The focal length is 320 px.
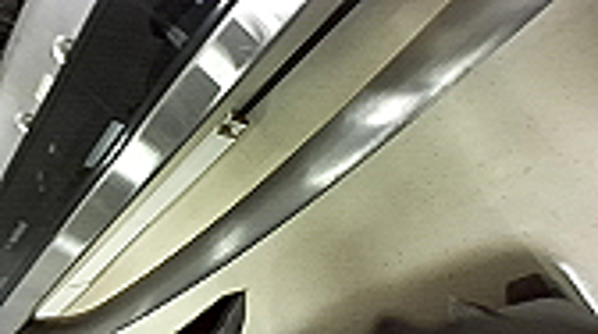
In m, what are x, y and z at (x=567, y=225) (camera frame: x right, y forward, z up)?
(0.467, 0.557, -0.102)

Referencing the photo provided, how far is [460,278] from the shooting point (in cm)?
64.0

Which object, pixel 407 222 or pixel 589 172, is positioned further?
pixel 407 222

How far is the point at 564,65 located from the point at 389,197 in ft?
1.300

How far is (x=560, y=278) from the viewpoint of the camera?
0.554m

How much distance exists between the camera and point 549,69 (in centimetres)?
58.1

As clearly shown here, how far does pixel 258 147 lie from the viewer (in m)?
0.931

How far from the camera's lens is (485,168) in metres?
0.632

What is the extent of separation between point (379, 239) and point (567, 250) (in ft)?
1.092

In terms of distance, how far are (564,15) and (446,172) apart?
0.340 meters

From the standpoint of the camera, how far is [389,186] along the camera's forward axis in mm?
726

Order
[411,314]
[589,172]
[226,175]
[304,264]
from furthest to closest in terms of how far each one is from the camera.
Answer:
[226,175] → [304,264] → [411,314] → [589,172]

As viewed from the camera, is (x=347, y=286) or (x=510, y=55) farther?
(x=347, y=286)

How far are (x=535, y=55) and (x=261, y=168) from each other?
26.40 inches

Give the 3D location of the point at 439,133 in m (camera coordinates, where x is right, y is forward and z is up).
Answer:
(0.298, 0.678, 0.071)

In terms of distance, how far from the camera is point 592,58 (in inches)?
21.65

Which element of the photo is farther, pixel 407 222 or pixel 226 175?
pixel 226 175

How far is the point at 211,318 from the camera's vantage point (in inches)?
5.43

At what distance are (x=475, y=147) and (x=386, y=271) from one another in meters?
0.324

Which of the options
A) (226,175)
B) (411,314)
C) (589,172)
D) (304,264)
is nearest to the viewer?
(589,172)

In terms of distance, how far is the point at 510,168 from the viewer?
61.0 cm

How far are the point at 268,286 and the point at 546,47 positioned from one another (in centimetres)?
81.8

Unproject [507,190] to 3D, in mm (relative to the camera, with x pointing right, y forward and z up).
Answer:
(397, 611, -44)
